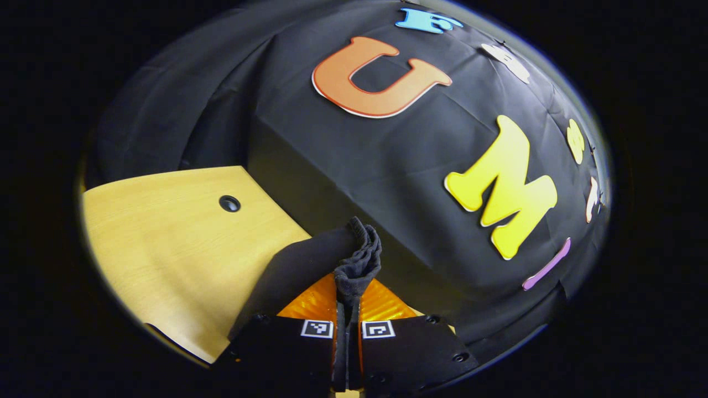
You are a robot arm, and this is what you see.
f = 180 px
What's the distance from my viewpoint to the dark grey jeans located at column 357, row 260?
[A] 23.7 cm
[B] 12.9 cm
B
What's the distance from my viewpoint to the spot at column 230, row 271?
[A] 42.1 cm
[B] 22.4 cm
B
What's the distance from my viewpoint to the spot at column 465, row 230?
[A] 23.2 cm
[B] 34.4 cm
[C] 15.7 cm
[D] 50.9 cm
B
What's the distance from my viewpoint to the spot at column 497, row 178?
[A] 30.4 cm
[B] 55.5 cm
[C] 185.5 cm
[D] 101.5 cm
A
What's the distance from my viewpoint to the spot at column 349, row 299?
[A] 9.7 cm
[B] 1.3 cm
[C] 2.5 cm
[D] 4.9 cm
A
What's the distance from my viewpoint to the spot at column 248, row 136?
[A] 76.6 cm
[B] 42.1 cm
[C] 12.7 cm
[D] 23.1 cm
B
